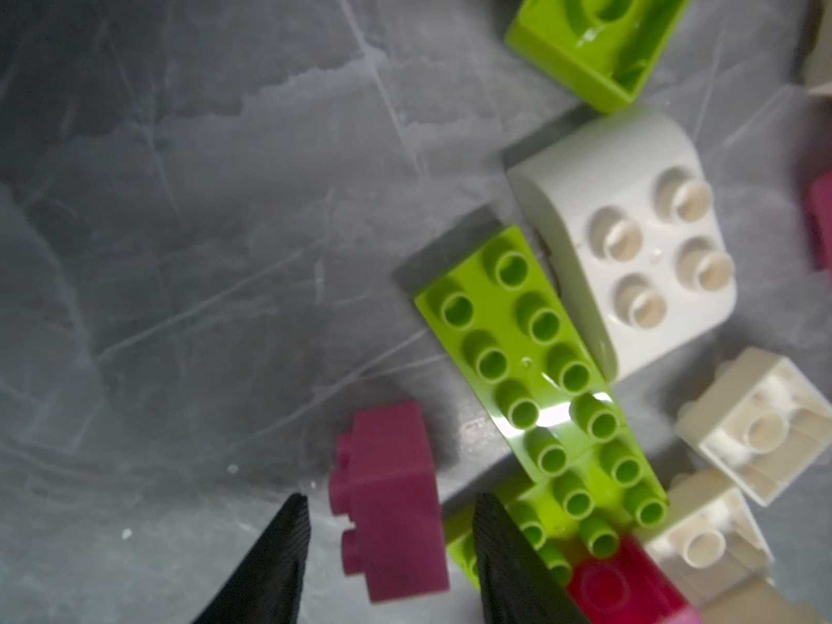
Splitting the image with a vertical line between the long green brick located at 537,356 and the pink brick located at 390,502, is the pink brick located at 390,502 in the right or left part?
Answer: Left.
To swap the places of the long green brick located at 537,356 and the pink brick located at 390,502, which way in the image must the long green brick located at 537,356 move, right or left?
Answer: Left.
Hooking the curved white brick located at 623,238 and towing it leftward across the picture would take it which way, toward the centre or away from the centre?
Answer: Toward the centre.
